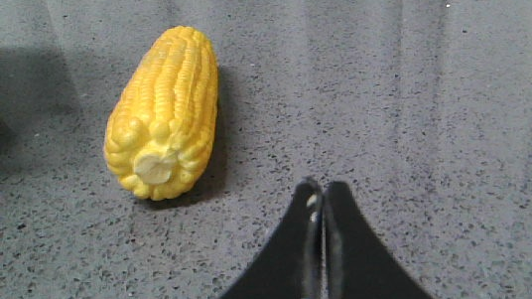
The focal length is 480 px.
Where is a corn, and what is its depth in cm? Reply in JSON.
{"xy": [162, 122], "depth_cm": 22.0}
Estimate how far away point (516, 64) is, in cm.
37.7
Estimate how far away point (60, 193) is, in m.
0.249
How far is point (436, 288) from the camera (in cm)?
19.2
